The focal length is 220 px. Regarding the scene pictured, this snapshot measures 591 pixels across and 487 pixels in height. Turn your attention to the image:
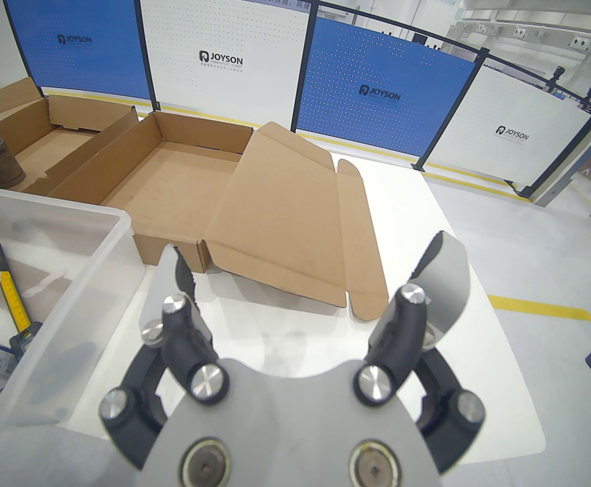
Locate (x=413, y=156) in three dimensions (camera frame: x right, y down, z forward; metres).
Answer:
(1.339, -0.874, 2.445)

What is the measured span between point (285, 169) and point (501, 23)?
3.557 meters

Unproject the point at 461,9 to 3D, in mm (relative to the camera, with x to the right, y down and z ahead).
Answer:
(1881, -2528, 2191)

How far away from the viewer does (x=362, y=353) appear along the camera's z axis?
10.36 inches

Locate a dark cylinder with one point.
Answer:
[8,167]

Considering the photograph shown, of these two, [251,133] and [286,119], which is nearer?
[251,133]

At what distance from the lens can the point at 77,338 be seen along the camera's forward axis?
0.573 ft

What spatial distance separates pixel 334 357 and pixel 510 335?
5.129 ft

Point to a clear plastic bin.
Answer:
(78,272)

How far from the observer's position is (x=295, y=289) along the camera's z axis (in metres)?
0.248

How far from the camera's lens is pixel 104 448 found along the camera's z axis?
0.169 m

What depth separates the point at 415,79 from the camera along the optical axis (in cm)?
191.0

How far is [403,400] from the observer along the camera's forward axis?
235mm

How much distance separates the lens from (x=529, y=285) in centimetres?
147.1

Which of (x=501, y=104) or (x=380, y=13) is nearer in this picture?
(x=501, y=104)

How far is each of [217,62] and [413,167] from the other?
2.252 meters

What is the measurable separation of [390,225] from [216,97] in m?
2.457

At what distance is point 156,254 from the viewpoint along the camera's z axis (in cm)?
26.7

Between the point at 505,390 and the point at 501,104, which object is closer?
the point at 505,390
